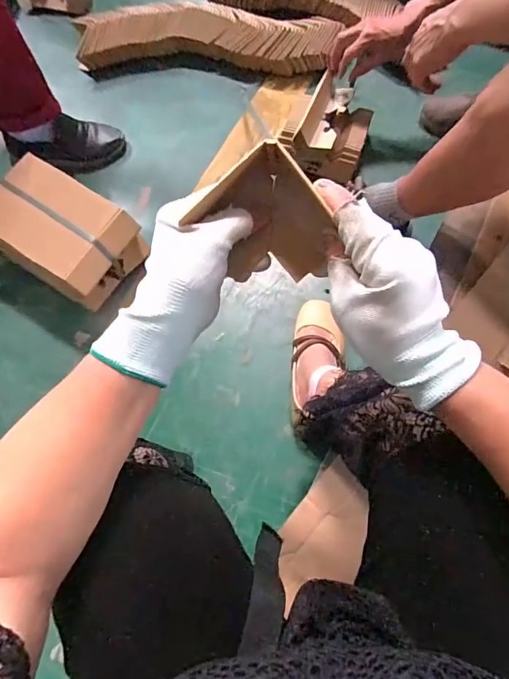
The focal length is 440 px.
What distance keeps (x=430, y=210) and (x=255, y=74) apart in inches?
24.88

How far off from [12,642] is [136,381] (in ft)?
0.497

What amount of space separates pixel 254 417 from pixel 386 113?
0.779m

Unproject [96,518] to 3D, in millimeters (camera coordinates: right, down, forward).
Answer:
(-108, 123, 300)

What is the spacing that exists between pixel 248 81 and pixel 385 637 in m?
1.104

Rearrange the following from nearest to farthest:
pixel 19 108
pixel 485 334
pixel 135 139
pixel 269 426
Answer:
pixel 485 334, pixel 269 426, pixel 19 108, pixel 135 139

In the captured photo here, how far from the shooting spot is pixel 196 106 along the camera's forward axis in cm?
102.2

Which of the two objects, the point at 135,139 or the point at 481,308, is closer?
the point at 481,308

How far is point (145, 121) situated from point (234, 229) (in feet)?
2.832

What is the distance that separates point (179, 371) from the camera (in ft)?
2.560

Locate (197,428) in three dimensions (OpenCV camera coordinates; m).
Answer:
(-0.097, 0.152, 0.743)

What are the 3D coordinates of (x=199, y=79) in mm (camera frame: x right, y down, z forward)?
(-131, -620, 1052)

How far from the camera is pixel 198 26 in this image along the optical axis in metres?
1.022

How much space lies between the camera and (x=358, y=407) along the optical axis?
0.445 m

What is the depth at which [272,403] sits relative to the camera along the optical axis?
76.5 cm

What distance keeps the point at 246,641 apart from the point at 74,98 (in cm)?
113.5

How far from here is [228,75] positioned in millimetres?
1052

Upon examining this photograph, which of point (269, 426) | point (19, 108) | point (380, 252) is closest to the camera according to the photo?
point (380, 252)

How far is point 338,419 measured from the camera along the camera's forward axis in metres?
0.474

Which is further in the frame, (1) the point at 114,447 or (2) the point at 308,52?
(2) the point at 308,52

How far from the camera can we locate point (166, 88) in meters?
1.048

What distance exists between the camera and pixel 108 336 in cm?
29.5

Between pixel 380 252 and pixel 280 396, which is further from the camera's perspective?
pixel 280 396
